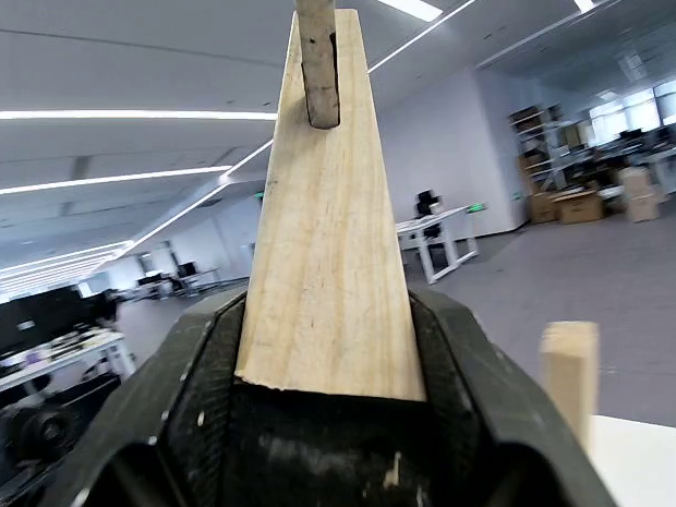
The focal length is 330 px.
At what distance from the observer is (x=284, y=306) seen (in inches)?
3.21

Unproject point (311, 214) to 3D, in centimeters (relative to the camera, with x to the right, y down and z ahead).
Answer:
(-0.8, -1.1, 9.7)

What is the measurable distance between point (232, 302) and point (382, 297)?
0.037 meters

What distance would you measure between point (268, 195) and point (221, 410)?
2.42 inches

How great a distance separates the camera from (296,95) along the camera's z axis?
125 mm

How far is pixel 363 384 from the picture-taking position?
7.0cm

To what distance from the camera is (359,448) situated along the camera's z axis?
2.60 inches

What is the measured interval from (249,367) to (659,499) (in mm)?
422

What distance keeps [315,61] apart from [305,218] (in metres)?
0.049

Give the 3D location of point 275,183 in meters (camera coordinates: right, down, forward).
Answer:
(-0.019, -0.021, 0.104)

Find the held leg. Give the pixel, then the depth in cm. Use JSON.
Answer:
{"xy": [325, 189], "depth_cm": 10.2}

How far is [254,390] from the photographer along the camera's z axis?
0.236ft

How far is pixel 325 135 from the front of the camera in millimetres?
112

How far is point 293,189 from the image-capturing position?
102mm

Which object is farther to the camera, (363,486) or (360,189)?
(360,189)

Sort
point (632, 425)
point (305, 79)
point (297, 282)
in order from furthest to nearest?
1. point (632, 425)
2. point (305, 79)
3. point (297, 282)

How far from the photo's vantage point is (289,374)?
0.072 m
